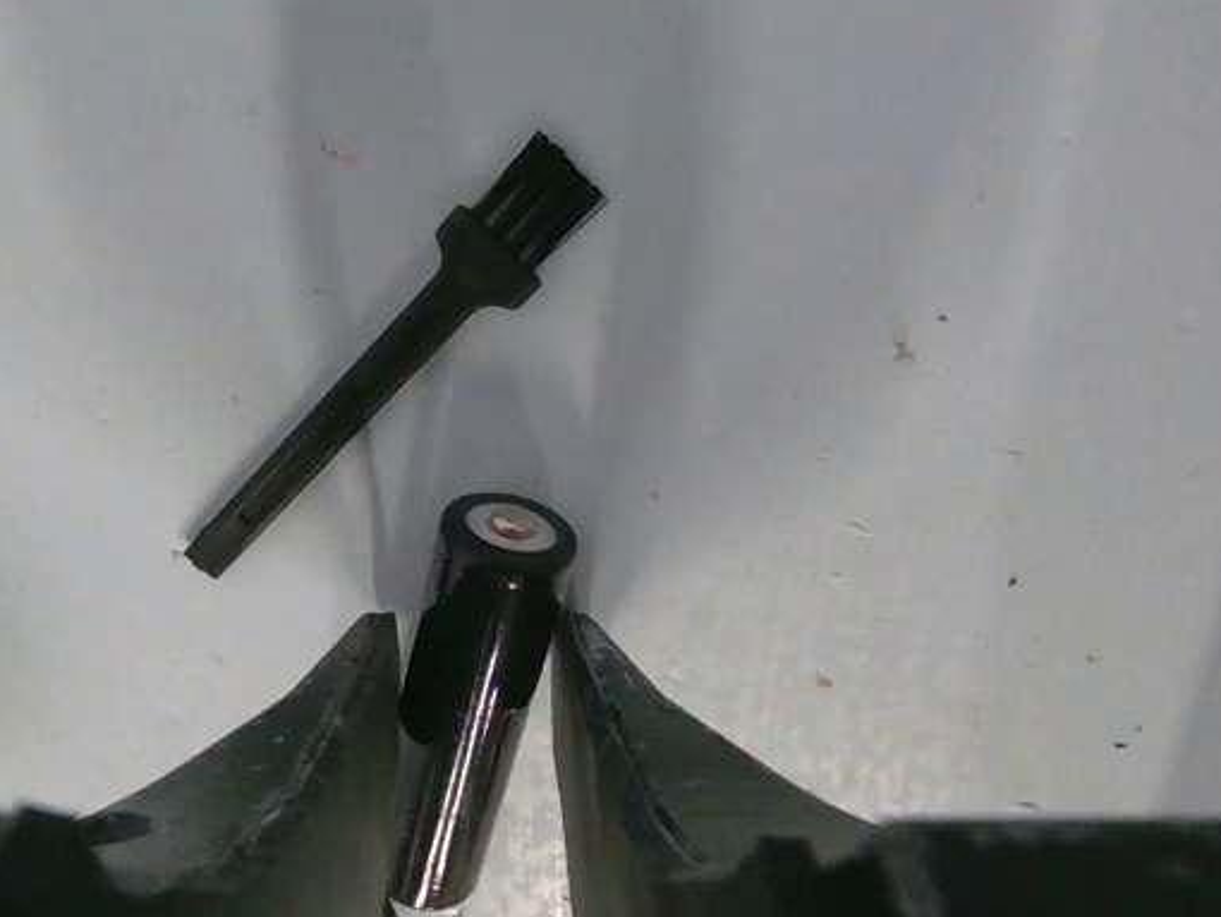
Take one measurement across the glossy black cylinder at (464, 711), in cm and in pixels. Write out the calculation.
Physical span ~ 6.0 cm
Endpoints: (416, 905), (518, 497)
Apparent span = sqrt((518 - 416)**2 + (905 - 497)**2) = 421 px
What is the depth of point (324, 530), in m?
0.150
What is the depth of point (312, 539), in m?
0.151
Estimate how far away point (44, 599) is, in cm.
16.5
